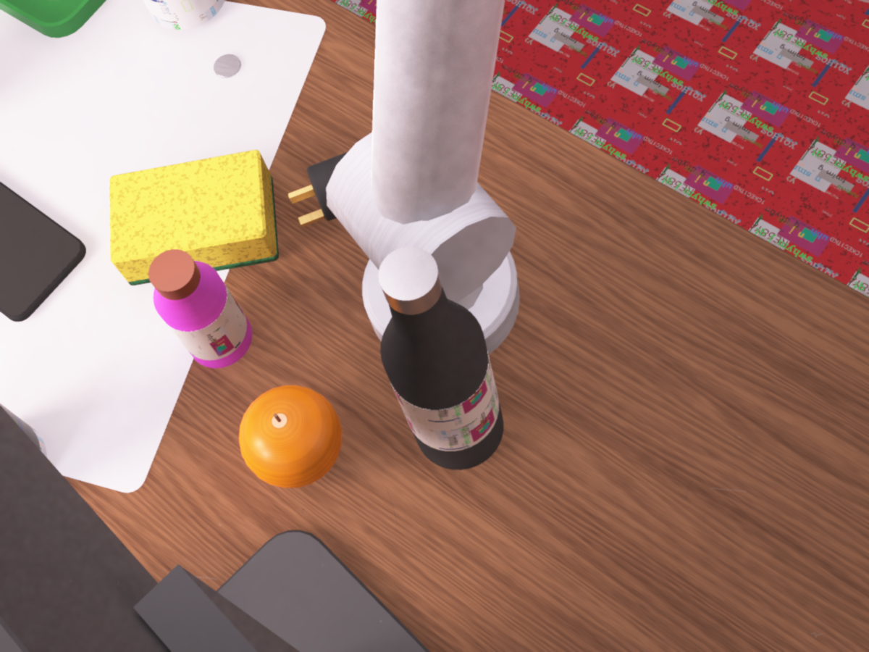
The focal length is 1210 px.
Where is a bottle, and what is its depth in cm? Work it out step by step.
Pixel: (438, 364)
Opposite edges: (385, 370), (485, 345)
Span in the image = √((485 - 385)² + (370 - 345)²) = 103 px
Real span ≈ 5.8 cm
Depth = focal length · real span / span in the image = 1210 · 5.8 / 103 = 68.1 cm
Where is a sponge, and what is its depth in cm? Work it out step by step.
Pixel: (194, 214)
Opposite edges: (110, 232), (274, 203)
Span in the image = √((274 - 110)² + (232 - 203)²) = 167 px
Real span ≈ 11.8 cm
Depth = focal length · real span / span in the image = 1210 · 11.8 / 167 = 85.5 cm
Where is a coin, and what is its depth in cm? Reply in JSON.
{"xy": [227, 66], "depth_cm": 96.0}
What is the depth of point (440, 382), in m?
0.669
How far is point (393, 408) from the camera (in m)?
0.826
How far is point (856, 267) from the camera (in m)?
1.771
